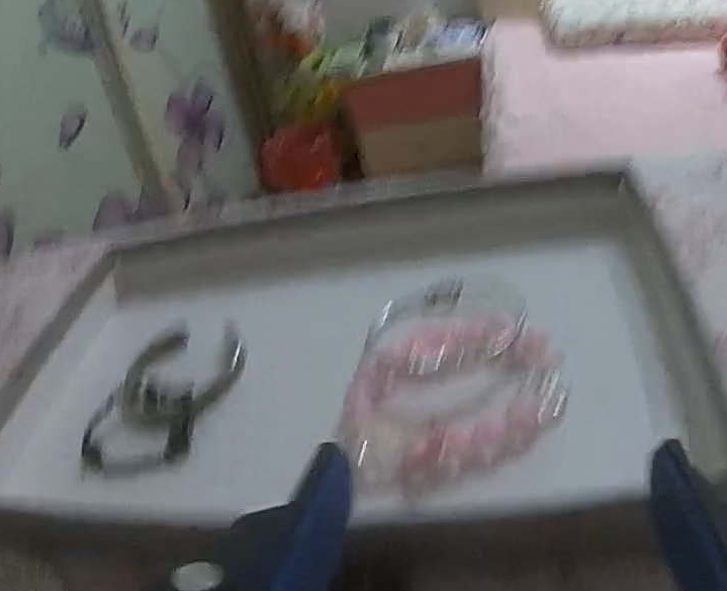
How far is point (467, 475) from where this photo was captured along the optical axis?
0.206 meters

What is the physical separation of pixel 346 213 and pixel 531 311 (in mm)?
123

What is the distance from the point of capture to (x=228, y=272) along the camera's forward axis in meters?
0.366

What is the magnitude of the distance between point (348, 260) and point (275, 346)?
0.070 meters

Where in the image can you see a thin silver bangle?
[450,307]

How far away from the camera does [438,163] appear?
2.024 metres

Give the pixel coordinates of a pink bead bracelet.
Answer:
(450,418)

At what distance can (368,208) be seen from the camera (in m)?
0.340

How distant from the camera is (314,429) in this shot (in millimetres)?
249

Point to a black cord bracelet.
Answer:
(142, 443)

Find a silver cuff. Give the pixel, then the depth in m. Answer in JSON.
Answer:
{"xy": [182, 367], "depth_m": 0.311}

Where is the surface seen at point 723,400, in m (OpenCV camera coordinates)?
(0.107, 0.032, 0.163)

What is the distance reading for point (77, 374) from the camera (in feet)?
1.102

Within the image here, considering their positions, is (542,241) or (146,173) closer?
(542,241)

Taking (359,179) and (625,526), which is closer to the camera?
(625,526)

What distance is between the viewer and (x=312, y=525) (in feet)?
0.307

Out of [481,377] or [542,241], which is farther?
[542,241]

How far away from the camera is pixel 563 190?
1.014 ft

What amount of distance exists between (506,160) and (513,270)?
88.5cm

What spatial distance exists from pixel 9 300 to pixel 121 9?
1.326 m

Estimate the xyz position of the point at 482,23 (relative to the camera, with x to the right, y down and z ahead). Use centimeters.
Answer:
(37.9, -94.5, 198.7)

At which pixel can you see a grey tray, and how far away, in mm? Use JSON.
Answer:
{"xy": [693, 342], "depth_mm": 196}
